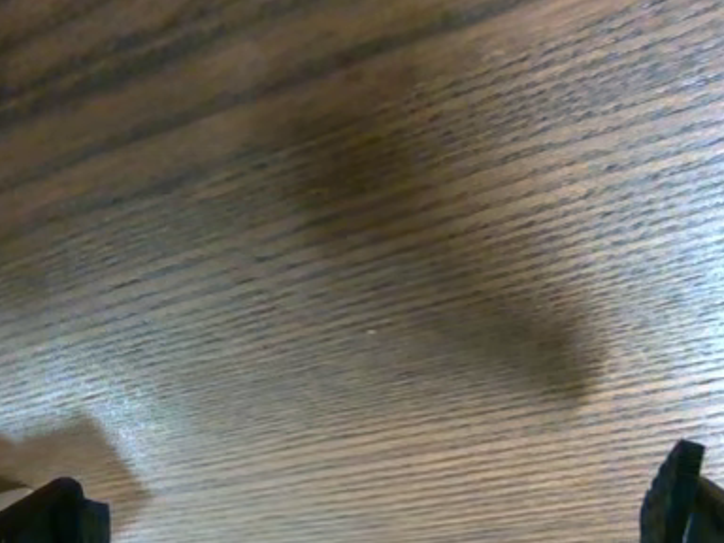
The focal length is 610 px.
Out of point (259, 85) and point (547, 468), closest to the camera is point (259, 85).
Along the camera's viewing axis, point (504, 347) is 113 millimetres out.
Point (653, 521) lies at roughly 90 millimetres from the camera.
